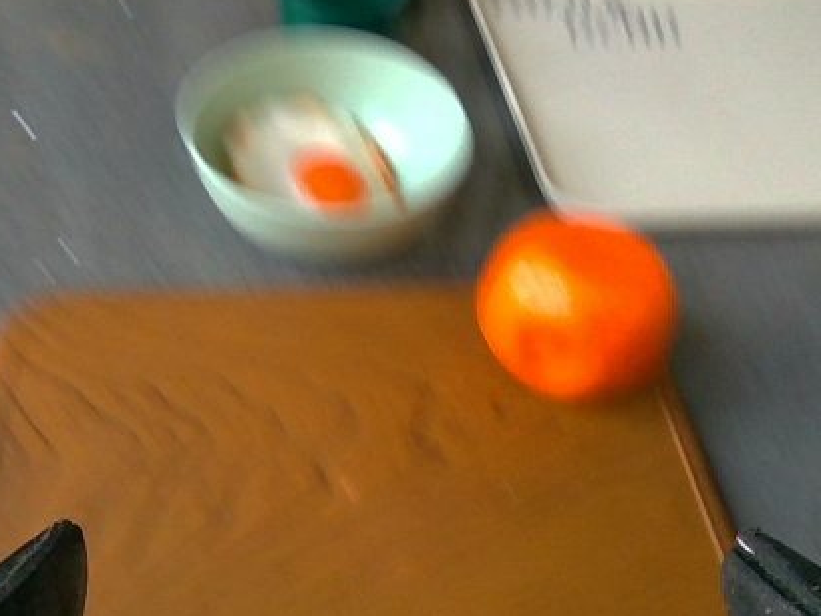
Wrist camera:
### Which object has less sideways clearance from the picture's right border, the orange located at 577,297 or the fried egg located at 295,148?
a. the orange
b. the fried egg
a

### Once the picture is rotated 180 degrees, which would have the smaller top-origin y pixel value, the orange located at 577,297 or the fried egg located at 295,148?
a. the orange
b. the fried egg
a

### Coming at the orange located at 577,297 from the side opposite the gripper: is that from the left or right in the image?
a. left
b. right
b

